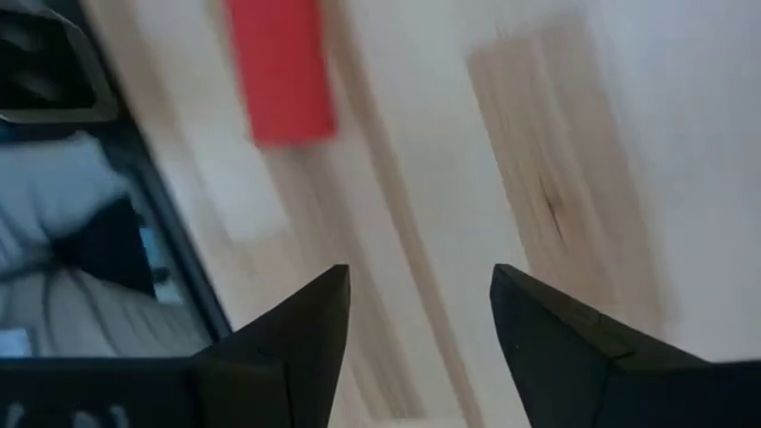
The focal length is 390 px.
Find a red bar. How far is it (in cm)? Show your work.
Pixel: (282, 69)
Endpoints: (241, 75), (325, 62)
Span in pixels = √((325 − 241)² + (75 − 62)²) = 85 px
True span ≈ 2.9 cm
Depth = focal length × true span / span in pixels = 390 × 2.9 / 85 = 13.3 cm
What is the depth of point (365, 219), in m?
0.151
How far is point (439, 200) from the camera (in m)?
0.141
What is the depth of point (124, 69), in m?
0.160
